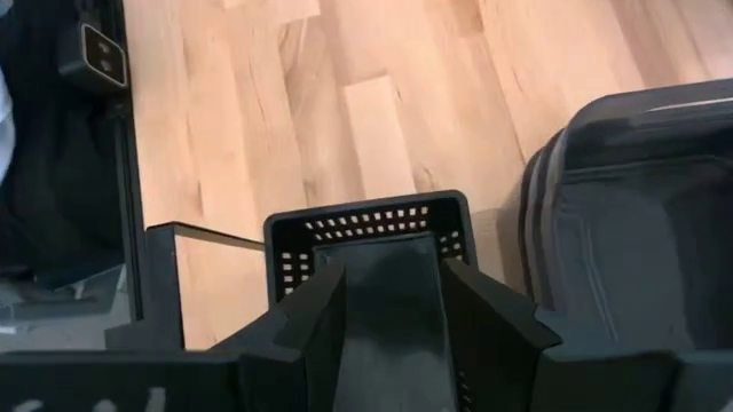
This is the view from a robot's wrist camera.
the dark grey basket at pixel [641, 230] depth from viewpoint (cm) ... 27.5
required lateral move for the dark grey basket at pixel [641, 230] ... right
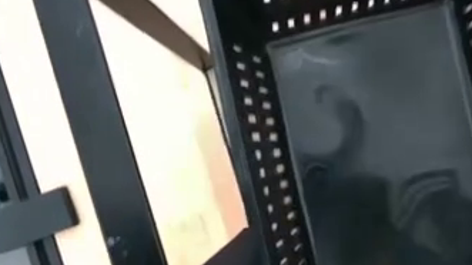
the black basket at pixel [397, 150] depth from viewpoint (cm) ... 21.8
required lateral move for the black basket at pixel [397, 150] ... right
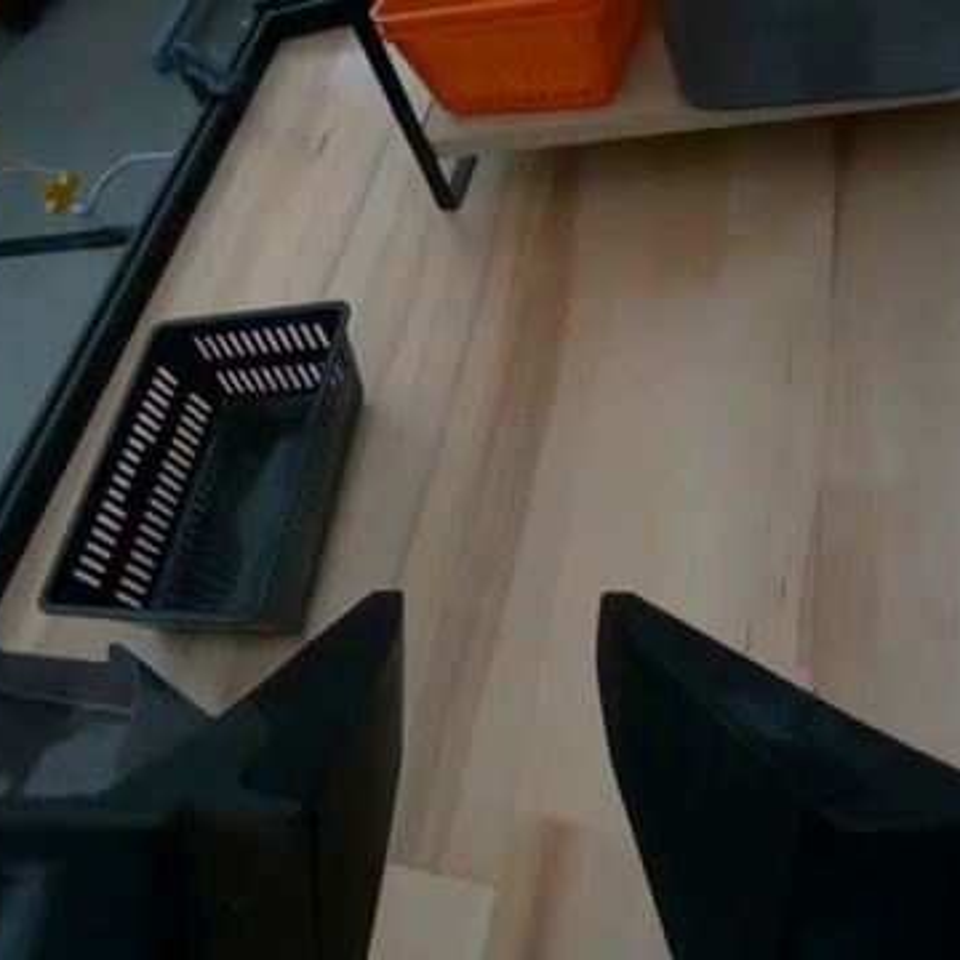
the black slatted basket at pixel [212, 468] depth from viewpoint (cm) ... 44.6
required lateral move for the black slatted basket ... left
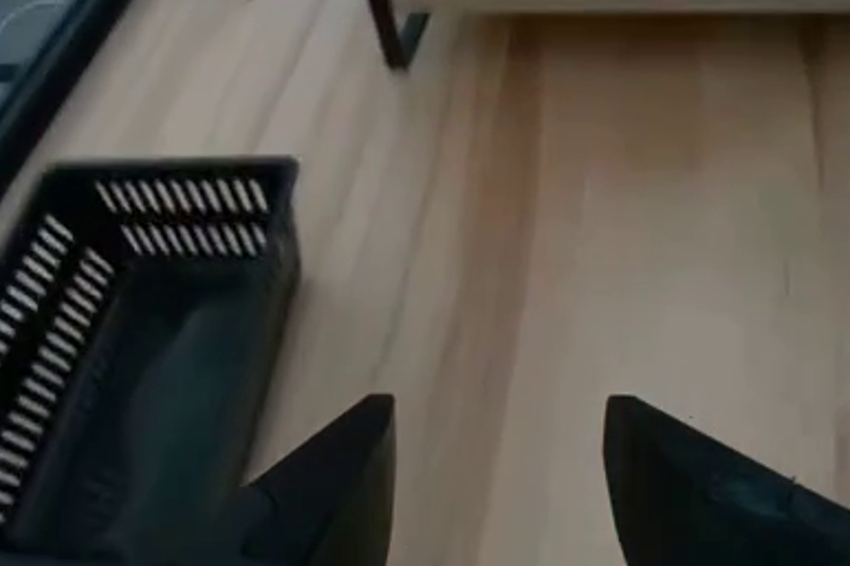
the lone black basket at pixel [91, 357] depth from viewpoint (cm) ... 30.0
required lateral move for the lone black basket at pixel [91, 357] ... left
